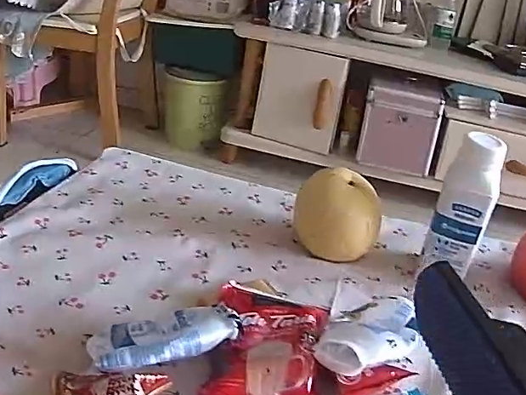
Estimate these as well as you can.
If the items were numbered upward starting from the bottom of the picture, which of the crumpled pale-blue wrapper or the white bottle at pixel [464, 208] gets the smaller number?
=> the crumpled pale-blue wrapper
If a text caption were centered exactly between the larger red packet at pixel [273, 349] and the crumpled pale-blue wrapper, on which side of the caption would the larger red packet at pixel [273, 349] be: left or right?
=> right
After a horizontal flip of the picture, which one should I tell a viewer is the leftmost, the white bottle at pixel [464, 208] or the crumpled pale-blue wrapper?
=> the white bottle
If the photo is trimmed a little at a time from the bottom, which of the crumpled pale-blue wrapper or the pear gets cut off first?
=> the crumpled pale-blue wrapper
Would a small pan to the left move the white bottle at pixel [464, 208] closer to the edge of the picture?
=> yes
